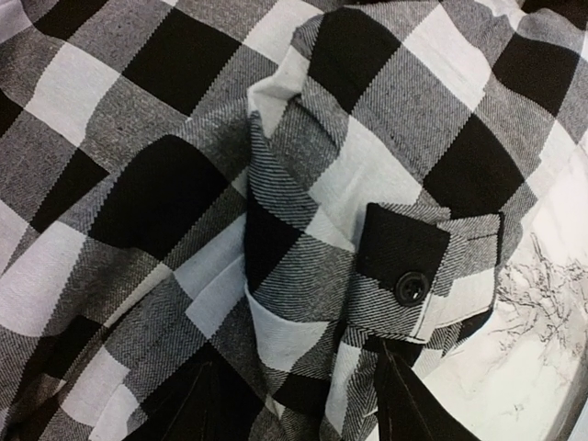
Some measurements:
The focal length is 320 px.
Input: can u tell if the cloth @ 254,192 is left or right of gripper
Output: The answer is left.
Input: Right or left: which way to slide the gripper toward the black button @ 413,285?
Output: Right.
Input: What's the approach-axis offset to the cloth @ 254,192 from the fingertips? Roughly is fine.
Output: Roughly 0.03 m ahead of the tips.
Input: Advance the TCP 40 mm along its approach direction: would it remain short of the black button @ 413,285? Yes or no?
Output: no
